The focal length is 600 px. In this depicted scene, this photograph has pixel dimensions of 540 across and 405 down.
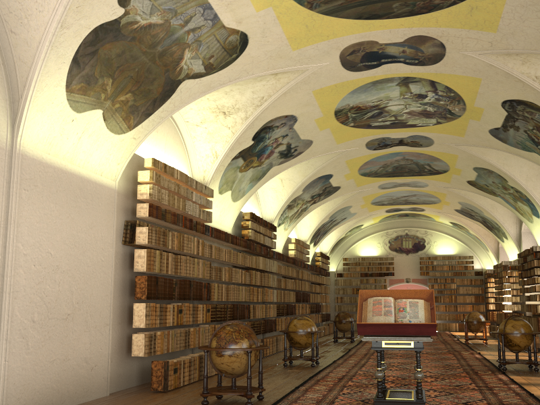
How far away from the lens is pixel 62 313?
10.2 meters

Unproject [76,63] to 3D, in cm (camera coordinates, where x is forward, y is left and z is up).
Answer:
(960, 305, 220)

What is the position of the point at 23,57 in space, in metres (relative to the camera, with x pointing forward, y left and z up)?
(9.04, 3.65, 2.15)

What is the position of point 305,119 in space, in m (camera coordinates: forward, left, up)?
(17.33, -1.03, 2.41)

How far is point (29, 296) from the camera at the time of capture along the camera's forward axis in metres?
9.32

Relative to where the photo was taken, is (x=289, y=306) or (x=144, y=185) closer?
(x=144, y=185)

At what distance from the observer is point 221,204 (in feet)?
59.8

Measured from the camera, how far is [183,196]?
1430cm

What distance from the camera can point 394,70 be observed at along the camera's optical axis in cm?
1491

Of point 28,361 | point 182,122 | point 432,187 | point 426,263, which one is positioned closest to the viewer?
point 28,361

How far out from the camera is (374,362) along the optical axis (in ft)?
57.2

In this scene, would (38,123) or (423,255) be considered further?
(423,255)

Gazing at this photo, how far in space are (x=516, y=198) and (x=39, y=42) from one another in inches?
785

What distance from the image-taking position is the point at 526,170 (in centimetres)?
2123

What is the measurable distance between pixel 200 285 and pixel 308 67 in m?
5.99

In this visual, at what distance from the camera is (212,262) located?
58.5 ft

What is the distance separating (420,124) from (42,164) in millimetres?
12859

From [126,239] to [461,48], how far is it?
842 centimetres

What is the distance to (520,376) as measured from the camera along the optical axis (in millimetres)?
14235

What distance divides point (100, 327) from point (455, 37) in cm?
940

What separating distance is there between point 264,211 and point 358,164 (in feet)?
13.9

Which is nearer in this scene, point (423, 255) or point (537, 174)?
point (537, 174)

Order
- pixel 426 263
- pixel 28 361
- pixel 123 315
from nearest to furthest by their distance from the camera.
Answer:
pixel 28 361 < pixel 123 315 < pixel 426 263
